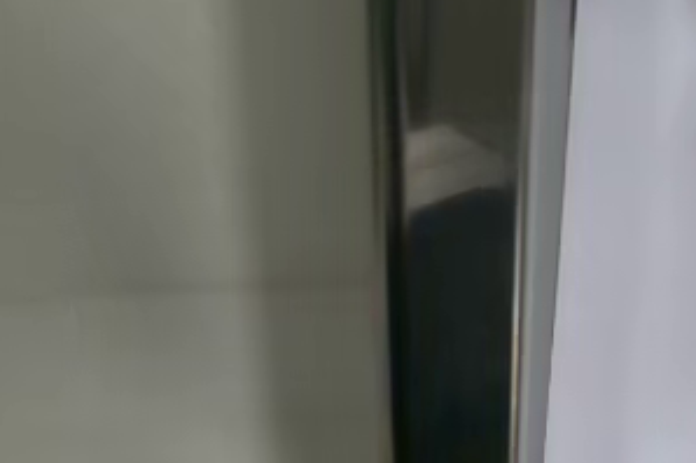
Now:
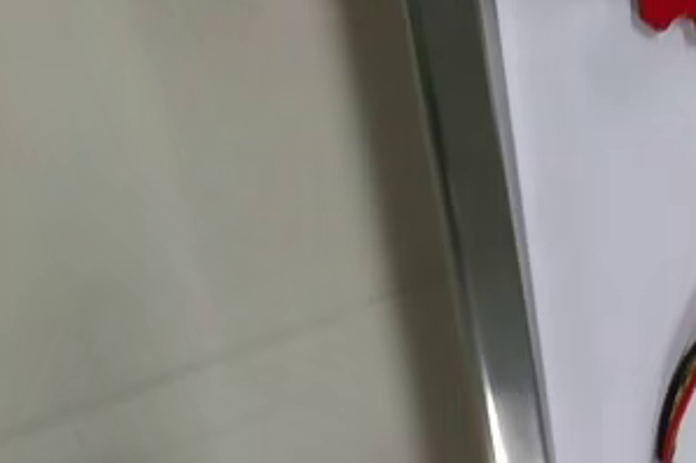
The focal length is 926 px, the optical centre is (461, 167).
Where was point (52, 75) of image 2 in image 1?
out of view
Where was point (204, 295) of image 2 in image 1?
out of view
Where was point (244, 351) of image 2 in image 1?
out of view
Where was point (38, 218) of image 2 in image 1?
out of view
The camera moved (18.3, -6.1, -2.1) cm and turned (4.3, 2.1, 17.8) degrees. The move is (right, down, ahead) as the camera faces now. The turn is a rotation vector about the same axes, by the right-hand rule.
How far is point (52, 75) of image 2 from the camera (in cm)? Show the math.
In image 1: out of view, so can't triangulate
Estimated depth ~ 14.8 cm
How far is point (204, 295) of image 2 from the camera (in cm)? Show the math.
In image 1: out of view, so can't triangulate
Estimated depth ~ 16.6 cm
